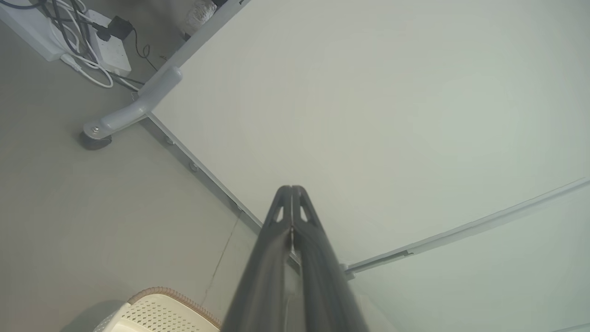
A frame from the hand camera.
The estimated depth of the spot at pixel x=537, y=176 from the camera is 68.6 cm.
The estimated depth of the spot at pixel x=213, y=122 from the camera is 67.4 cm.
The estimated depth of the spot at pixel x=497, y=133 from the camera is 62.7 cm.
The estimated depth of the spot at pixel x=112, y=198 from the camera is 54.3 cm.
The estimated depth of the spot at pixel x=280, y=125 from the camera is 66.5 cm.
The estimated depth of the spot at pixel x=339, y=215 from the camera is 84.4 cm.
